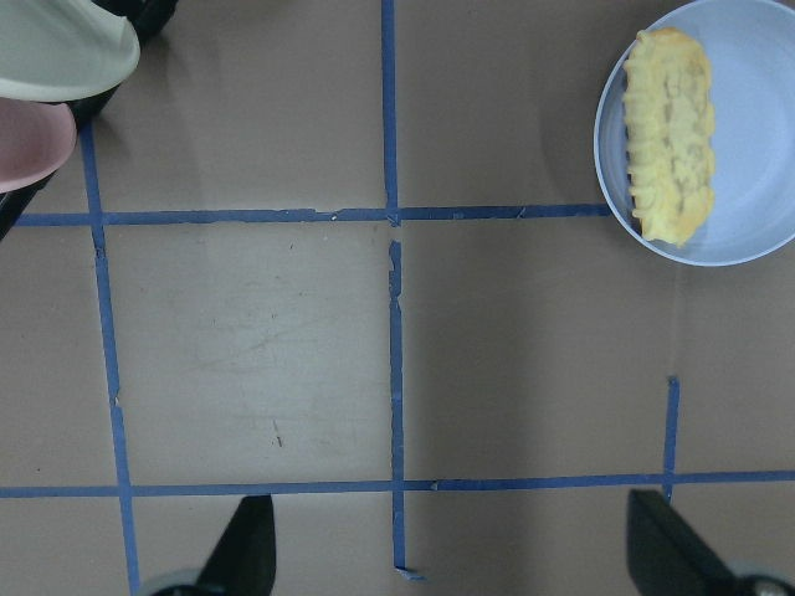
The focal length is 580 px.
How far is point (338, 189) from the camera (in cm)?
46.3
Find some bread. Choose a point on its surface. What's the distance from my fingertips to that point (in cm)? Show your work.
Where the fingertips would meet: at (445, 506), depth ≈ 16.0 cm
Bread: at (668, 118), depth ≈ 41.9 cm
Ahead = object depth - fingertip depth = 41.9 - 16.0 = 25.9 cm
Right of the fingertips ≈ 18.3 cm
Down from the fingertips ≈ -19.0 cm
Straight-line distance = √(ahead² + right² + down²) = √(25.9² + 18.3² + (-19.0)²) = 37.0 cm
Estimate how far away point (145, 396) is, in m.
0.492
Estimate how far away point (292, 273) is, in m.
0.475
